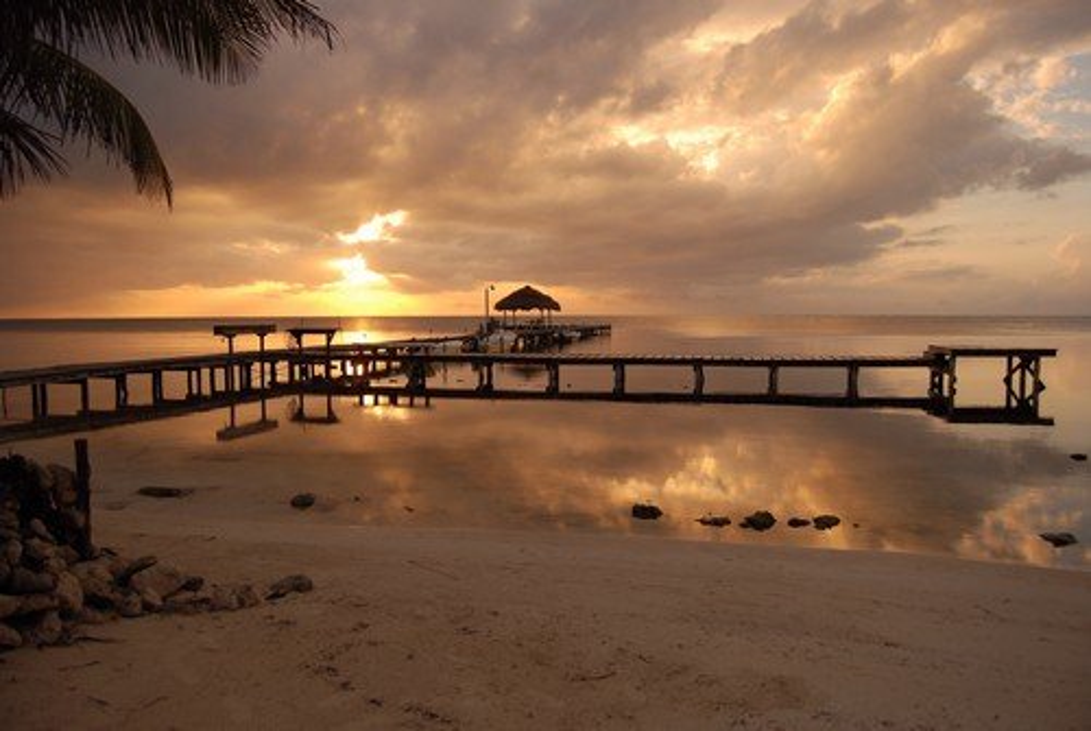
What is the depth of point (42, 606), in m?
5.416
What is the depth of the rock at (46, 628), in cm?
532.8
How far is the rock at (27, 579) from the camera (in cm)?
543.9
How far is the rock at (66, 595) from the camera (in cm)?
565.6
